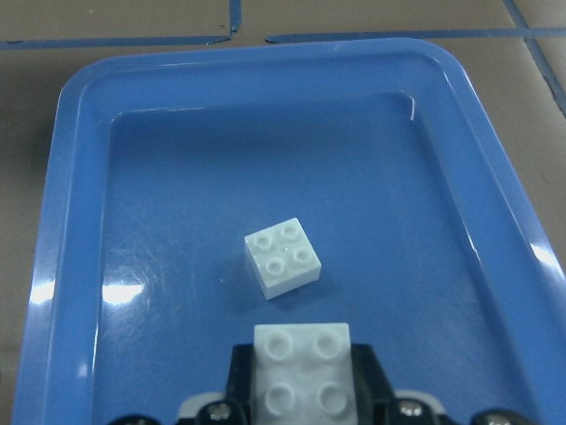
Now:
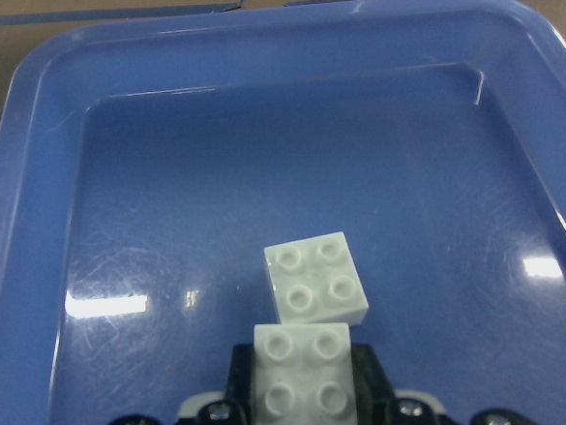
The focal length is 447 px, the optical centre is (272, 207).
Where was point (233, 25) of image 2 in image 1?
[225, 60]
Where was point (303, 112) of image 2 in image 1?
[277, 126]
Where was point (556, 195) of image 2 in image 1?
[457, 191]
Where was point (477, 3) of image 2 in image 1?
[409, 47]
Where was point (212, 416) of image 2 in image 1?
on the gripper
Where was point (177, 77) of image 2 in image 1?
[181, 97]
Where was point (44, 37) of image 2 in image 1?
[73, 60]
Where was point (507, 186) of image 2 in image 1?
[423, 185]
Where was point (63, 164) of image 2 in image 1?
[97, 163]
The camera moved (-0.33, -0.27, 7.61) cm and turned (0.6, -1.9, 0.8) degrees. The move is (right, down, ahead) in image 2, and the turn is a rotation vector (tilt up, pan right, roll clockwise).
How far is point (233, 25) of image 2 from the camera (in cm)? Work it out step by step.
In image 1: (225, 60)
Lens distortion: small
Without the rotation = (225, 60) rotated by (-0.6, 1.9, -0.8) degrees = (238, 66)
Parallax in y = 66 - 25 = 41 px
Pixels from centre = 66 - 207 = -141 px
Depth = (focal length * move down - pixels from centre * move ahead) / parallax = (447 * (-0.27) - (-141) * 7.61) / 41 = (-120.69 - (-1073.01)) / 41 = 952.32 / 41 = 23.2 cm
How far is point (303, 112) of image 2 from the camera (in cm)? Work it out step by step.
In image 1: (277, 126)
Lens distortion: small
Without the rotation = (277, 126) rotated by (-0.6, 1.9, -0.8) degrees = (291, 131)
Parallax in y = 131 - 112 = 19 px
Pixels from centre = 131 - 207 = -76 px
Depth = (focal length * move down - pixels from centre * move ahead) / parallax = (447 * (-0.27) - (-76) * 7.61) / 19 = (-120.69 - (-578.36)) / 19 = 457.67 / 19 = 24.1 cm
